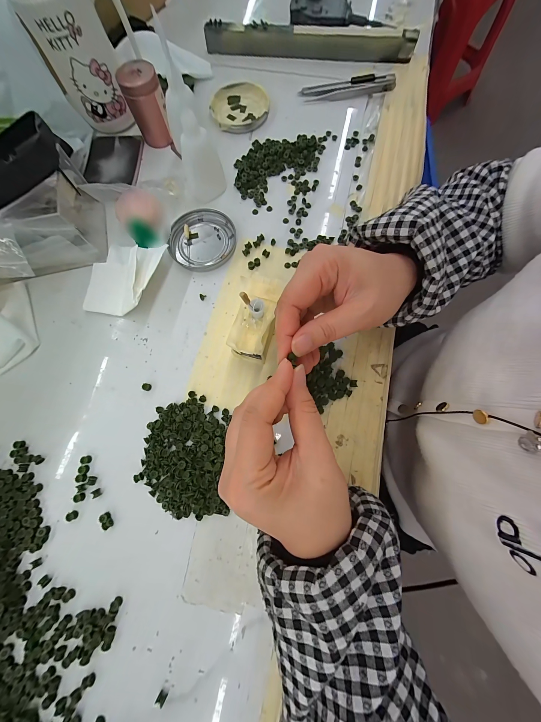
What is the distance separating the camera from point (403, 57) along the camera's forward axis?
35.3 cm

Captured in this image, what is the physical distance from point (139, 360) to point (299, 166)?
0.308m

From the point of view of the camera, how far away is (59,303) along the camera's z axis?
0.931ft

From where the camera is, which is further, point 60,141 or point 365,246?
point 60,141

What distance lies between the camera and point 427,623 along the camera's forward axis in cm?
29.0

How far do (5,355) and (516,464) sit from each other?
0.453 m

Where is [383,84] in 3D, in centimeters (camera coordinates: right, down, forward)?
(15.4, -37.8, 34.0)

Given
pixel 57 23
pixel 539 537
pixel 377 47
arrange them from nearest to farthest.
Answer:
pixel 539 537, pixel 57 23, pixel 377 47

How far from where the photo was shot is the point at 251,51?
0.371 meters

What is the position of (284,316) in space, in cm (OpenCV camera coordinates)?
(0.9, -3.0, 16.7)

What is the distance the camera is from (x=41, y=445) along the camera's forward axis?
9.70 inches

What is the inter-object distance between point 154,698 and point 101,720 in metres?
0.044

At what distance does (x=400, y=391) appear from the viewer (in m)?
0.325

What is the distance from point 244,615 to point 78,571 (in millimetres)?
151

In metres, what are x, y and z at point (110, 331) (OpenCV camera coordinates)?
(-0.176, -0.032, 0.273)

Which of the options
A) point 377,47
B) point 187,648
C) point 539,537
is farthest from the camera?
point 377,47

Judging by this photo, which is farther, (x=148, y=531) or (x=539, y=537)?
(x=148, y=531)

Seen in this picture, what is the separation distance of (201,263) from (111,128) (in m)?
0.243

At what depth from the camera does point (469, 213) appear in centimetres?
24.4

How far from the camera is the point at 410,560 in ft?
1.302

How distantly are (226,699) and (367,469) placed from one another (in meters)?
0.210

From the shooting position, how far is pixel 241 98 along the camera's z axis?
350 millimetres
